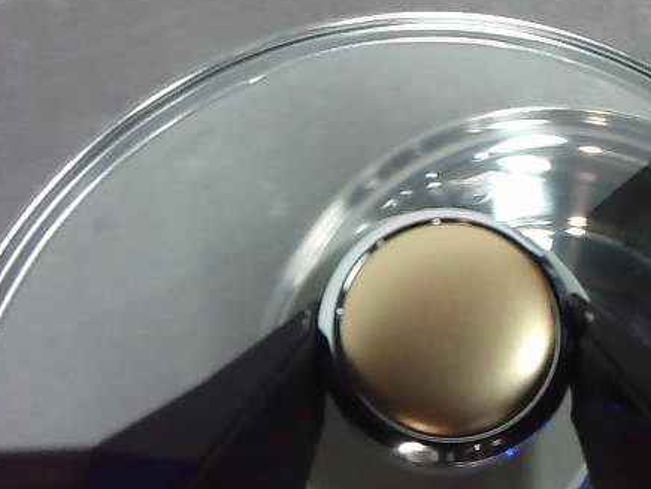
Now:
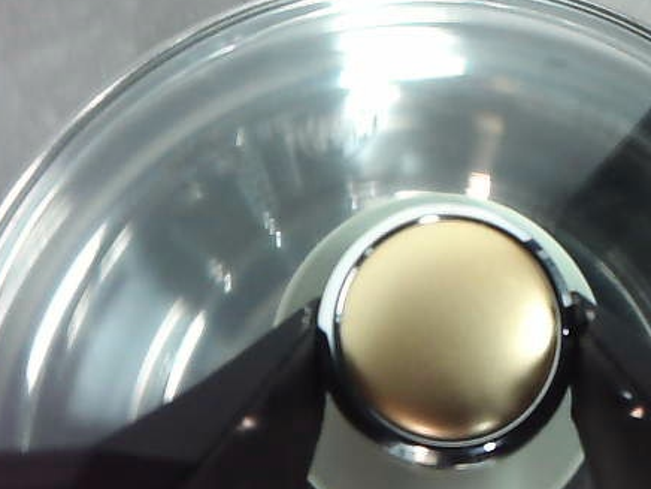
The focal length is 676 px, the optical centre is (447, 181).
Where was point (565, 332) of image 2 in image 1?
moved
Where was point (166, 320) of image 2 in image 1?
hidden
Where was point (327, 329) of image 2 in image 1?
moved
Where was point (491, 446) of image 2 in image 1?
moved
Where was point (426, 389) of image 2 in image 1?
moved
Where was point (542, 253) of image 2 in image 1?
moved
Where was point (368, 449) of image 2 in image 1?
moved
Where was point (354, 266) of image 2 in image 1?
moved
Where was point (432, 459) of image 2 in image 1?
moved
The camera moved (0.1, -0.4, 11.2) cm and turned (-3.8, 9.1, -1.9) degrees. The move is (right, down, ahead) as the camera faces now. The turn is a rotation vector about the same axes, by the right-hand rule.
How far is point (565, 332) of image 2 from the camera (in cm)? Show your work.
Same point in image 1: it moved, so can't triangulate
Depth by eye ~ 11.5 cm
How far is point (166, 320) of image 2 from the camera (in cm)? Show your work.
Same point in image 1: hidden, so can't triangulate
Depth by eye ~ 18.1 cm
